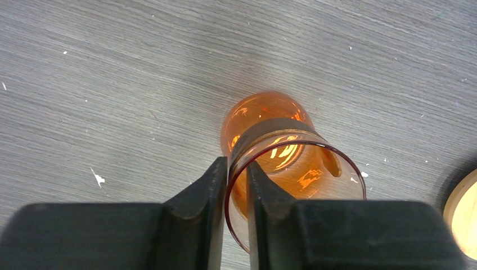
(1) Current distance from fingertips to the wooden disc, in millimeters? Roughly is fine. Leave out the unit.
Solution: 250
